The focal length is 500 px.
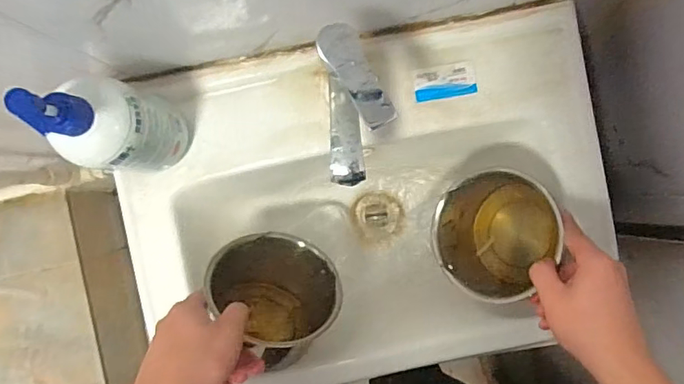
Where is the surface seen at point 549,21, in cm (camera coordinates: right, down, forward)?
(21.4, -17.6, 49.2)

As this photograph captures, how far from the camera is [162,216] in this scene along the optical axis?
0.543 m

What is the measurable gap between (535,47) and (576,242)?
0.209 meters

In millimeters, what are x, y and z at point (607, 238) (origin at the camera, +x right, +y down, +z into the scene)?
(275, 48, 483)

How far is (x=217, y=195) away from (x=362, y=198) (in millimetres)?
177

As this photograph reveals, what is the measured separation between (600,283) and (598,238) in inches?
4.83

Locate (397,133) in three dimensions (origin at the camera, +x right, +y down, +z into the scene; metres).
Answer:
(0.060, -0.063, 0.527)

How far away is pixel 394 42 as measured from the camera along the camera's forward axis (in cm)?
51.4

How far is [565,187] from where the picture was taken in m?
0.507

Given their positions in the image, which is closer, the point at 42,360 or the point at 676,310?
the point at 676,310

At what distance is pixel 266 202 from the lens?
617 millimetres

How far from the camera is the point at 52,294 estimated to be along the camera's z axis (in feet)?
3.748

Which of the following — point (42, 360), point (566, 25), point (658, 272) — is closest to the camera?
point (566, 25)

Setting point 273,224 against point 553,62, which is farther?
point 273,224

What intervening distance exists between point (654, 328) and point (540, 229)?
225 mm

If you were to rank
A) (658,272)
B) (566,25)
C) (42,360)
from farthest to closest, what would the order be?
1. (42,360)
2. (658,272)
3. (566,25)

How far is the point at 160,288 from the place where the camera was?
1.789ft

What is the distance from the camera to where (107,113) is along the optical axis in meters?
0.429

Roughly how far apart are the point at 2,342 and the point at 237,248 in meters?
0.959

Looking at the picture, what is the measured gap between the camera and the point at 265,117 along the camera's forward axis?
0.547m

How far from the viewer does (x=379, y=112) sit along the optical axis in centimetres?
36.2

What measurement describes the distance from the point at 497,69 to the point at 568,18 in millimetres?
92

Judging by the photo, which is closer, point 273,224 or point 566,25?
point 566,25
